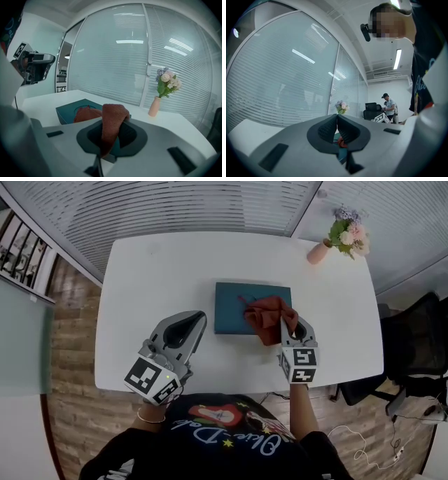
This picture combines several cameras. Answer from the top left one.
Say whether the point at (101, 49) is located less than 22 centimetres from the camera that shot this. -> no
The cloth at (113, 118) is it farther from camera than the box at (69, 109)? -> no
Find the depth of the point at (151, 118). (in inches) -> about 10.6 inches
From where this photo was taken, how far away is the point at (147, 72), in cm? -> about 37.5 centimetres
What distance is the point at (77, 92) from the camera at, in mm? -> about 583 millimetres
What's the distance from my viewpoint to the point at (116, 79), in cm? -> about 50.1 centimetres
